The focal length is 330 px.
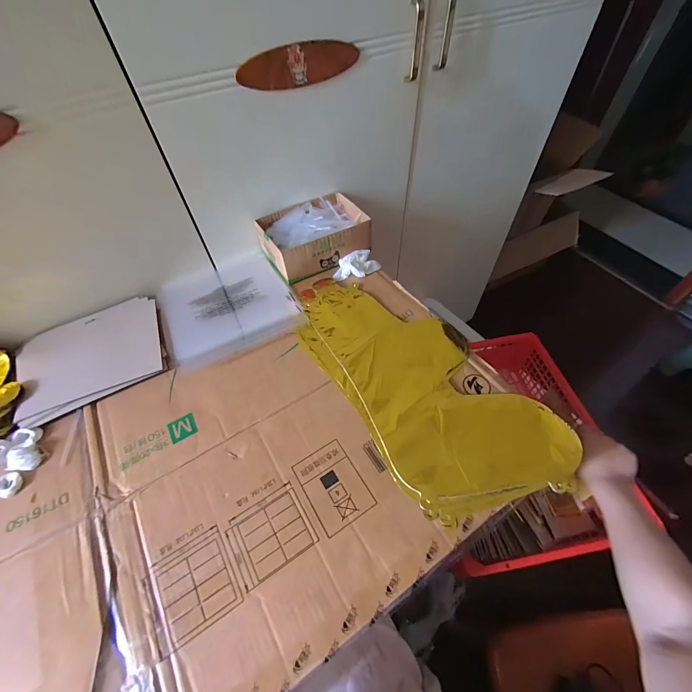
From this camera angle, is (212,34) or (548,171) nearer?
(212,34)

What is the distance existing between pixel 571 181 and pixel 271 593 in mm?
1304

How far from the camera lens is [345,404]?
0.45m

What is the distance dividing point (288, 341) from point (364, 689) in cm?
44.8

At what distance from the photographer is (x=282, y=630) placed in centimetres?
31.3

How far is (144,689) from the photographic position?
0.968 feet

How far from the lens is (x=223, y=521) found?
0.37m

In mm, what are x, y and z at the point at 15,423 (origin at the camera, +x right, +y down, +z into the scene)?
(-448, 105, 443)

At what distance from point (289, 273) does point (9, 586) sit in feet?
1.68

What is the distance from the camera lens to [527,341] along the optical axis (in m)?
0.85

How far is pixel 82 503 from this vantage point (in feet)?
1.26

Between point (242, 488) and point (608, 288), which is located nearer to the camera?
point (242, 488)

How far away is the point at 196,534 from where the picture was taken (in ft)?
1.19

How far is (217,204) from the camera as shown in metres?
0.60

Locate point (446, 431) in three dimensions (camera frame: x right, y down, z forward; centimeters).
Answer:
(12.8, 11.0, 41.7)

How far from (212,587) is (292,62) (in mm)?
680

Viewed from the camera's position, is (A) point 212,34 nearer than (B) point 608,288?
Yes

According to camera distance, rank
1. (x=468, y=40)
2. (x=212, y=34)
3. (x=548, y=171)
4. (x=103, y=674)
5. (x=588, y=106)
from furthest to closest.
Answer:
(x=588, y=106)
(x=548, y=171)
(x=468, y=40)
(x=212, y=34)
(x=103, y=674)

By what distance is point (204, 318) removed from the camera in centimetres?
55.3

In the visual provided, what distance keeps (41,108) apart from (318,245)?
0.37 m

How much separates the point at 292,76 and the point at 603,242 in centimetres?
207.9

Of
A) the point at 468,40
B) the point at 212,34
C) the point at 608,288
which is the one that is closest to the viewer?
the point at 212,34

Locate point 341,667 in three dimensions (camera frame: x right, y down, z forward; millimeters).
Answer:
(-5, 385, 391)
